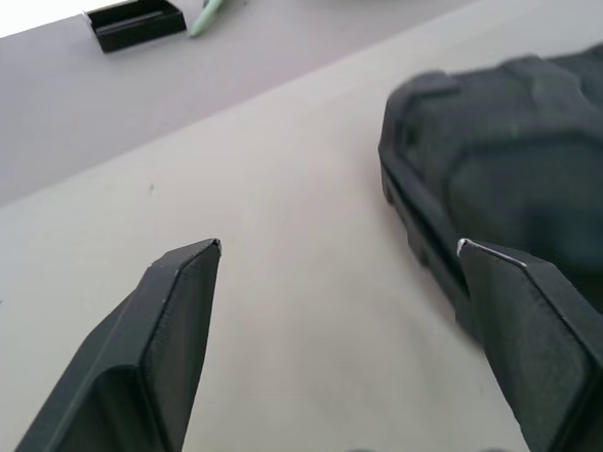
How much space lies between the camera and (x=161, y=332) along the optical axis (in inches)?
2.56

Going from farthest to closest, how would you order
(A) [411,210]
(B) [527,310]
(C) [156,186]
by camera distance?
(C) [156,186] → (A) [411,210] → (B) [527,310]

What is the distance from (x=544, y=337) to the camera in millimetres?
68

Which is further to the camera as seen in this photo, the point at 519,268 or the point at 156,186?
the point at 156,186

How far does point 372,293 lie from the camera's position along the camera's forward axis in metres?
0.179

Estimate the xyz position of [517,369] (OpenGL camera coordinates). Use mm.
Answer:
(41, -28, -76)

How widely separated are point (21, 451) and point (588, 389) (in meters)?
0.079

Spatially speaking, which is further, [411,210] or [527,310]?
[411,210]

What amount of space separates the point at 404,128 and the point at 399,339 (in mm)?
102

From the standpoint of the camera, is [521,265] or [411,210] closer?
[521,265]

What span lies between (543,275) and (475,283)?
2.3 centimetres

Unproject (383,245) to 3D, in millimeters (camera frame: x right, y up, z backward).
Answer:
(40, -10, -199)

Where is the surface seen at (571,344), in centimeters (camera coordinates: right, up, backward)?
(4.2, -1.9, -6.2)

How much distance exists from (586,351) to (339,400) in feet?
0.326

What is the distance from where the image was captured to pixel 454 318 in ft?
0.545

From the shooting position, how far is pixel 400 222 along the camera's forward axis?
0.678ft

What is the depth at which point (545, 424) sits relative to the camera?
6.8cm

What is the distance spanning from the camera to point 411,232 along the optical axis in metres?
0.189

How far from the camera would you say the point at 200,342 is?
0.279 ft

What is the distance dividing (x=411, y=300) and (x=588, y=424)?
0.375 ft

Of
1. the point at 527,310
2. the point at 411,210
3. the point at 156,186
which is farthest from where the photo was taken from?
the point at 156,186

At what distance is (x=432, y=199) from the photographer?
178 mm
